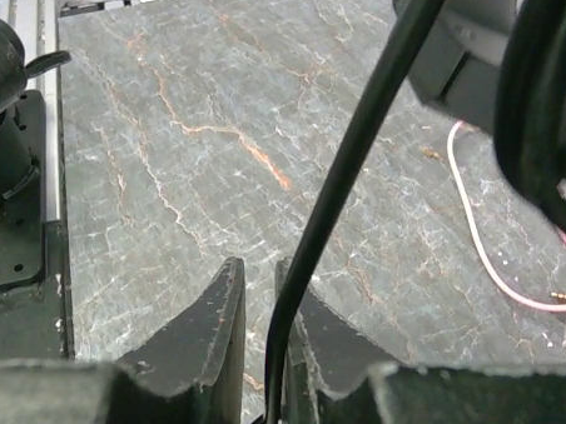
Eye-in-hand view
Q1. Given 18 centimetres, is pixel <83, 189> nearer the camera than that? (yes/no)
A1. no

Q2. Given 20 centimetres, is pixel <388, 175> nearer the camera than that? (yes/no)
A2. no

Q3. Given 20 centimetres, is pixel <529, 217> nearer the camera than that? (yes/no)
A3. no

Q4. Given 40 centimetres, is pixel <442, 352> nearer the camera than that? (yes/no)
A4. yes

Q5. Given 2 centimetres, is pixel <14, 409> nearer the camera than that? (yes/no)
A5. no

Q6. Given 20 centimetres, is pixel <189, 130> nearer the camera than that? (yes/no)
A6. no

